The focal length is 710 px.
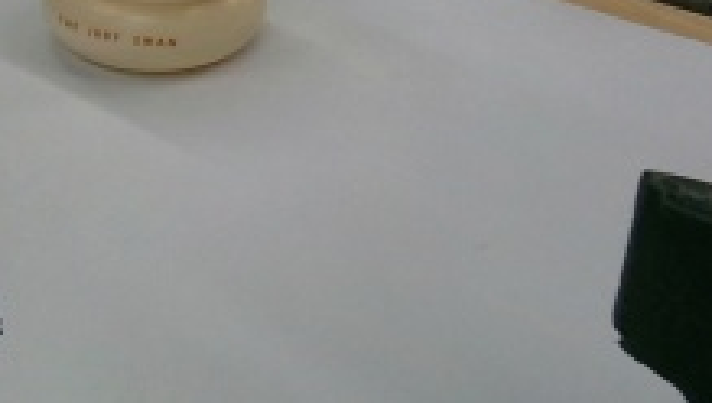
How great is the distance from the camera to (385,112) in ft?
0.977

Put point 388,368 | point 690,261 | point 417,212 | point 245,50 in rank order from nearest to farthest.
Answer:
point 690,261
point 388,368
point 417,212
point 245,50

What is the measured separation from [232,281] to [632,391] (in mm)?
113

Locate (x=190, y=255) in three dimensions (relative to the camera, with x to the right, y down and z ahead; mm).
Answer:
(-52, 17, 217)

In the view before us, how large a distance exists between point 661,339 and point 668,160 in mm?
220

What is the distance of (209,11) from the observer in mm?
284

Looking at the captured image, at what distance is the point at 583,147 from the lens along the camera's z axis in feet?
0.973

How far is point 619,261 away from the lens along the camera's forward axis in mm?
246

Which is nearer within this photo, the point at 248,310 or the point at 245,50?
the point at 248,310

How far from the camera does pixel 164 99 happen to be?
28.1 centimetres

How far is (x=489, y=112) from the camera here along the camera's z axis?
1.014 feet

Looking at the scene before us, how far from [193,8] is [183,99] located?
0.123 ft

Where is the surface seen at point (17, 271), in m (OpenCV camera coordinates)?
(-0.101, 0.021, 0.199)

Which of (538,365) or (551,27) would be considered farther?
(551,27)

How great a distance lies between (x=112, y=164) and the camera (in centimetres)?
24.5

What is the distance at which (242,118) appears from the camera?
0.913ft

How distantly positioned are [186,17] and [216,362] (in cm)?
15.2

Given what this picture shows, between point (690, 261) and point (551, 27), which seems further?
point (551, 27)

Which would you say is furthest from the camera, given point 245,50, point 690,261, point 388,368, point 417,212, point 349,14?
point 349,14

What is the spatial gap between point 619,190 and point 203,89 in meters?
0.165

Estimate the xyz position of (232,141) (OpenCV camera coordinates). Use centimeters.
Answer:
(-4.8, -2.3, 26.6)

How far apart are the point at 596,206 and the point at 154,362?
0.544ft

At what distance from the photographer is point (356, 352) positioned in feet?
0.656
